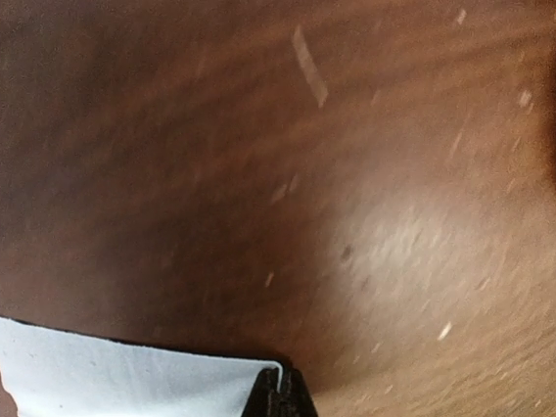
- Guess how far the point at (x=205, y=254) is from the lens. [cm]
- About 8.2cm.
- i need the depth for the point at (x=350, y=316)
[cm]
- About 8.8cm.
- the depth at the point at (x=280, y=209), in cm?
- About 8.0cm.
